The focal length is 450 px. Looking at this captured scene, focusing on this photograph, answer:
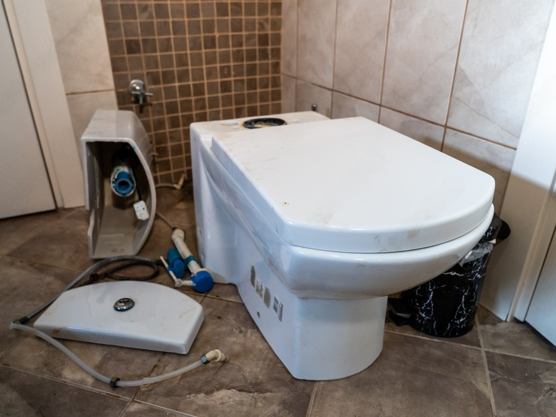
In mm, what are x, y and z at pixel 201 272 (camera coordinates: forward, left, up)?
(1067, 184, -154)

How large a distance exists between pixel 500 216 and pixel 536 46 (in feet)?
1.10

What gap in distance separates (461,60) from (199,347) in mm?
800

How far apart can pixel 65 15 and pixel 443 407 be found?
134 centimetres

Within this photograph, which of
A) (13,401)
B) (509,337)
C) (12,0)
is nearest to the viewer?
(13,401)

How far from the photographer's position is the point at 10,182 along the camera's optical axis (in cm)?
138

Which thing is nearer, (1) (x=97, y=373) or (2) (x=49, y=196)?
(1) (x=97, y=373)

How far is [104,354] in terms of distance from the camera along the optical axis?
901 mm

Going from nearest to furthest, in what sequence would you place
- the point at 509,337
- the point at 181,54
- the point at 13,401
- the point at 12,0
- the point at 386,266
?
1. the point at 386,266
2. the point at 13,401
3. the point at 509,337
4. the point at 12,0
5. the point at 181,54

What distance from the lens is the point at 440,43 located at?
0.96 meters

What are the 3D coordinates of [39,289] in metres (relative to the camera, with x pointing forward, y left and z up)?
(1.09, 0.58, -0.20)

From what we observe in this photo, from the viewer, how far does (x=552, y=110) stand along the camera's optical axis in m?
0.80

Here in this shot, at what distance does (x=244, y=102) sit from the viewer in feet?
5.23

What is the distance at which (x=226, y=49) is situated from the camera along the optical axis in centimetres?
148

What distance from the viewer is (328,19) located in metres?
1.28

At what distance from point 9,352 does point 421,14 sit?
1.13m

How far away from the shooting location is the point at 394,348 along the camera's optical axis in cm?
93

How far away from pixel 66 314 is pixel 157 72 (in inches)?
31.7

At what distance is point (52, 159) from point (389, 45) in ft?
3.49

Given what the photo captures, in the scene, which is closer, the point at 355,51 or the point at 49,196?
the point at 355,51

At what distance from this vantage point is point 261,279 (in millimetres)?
914

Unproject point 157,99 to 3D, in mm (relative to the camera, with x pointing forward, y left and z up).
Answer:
(1448, 389, 354)

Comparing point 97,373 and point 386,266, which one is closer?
point 386,266
